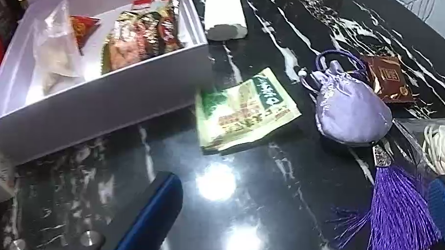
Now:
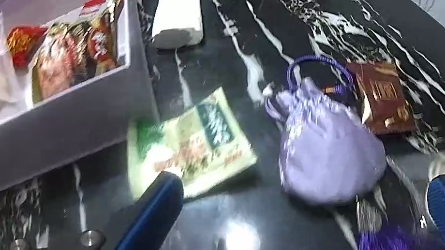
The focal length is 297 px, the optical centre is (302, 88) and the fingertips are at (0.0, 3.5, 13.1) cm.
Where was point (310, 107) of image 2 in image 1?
[338, 79]
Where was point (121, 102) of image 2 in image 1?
[187, 74]
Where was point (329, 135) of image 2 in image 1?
[353, 97]
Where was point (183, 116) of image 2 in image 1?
[242, 85]
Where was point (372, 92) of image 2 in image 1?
[381, 75]
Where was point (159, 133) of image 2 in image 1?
[223, 96]
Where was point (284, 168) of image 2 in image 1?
[321, 120]
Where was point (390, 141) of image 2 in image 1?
[395, 110]
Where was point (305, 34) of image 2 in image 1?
[327, 34]
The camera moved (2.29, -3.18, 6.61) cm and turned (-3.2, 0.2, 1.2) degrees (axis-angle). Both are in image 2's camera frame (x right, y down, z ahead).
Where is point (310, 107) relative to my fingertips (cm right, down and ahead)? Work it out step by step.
Match in image 1: (338, 79)
Lens distortion: small
With the camera's turn undone = (338, 79) rotated by (3.2, -0.2, -1.2) degrees = (337, 62)
Parallax in y = 62 − 107 = -45 px
Pixels from centre = 62 − 88 = -26 px
Depth = (focal length × move down − pixels from centre × move ahead) / parallax = (297 × (-3.18) − (-26) × 6.61) / (-45) = (-944.46 − (-171.86)) / (-45) = -772.6 / (-45) = 17.2 cm
Right of the camera = (x − centre x) × depth / focal length = (310 − 302) × 17.2 / 297 = 0.5 cm
Down from the camera = (y − centre y) × depth / focal length = (107 − 88) × 17.2 / 297 = 1.1 cm
Offset = (right, down, depth) − fingertips = (0.5, 1.1, 17.2) − (0.0, 3.5, 13.1) = (0.5, -2.4, 4.1) cm
If I closed now, would that point be between the fingertips? no
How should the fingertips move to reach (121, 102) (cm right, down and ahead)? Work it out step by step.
Match in image 1: (187, 74)
Lens distortion: too large to triangulate
Depth by eye ≈ 15.7 cm
Right of the camera ≈ -11.0 cm
Down from the camera ≈ 0.9 cm
Offset = (right, down, depth) − fingertips = (-11.0, 0.9, 15.7) − (0.0, 3.5, 13.1) = (-11.0, -2.6, 2.6) cm
If I closed now, would that point be between the fingertips? no
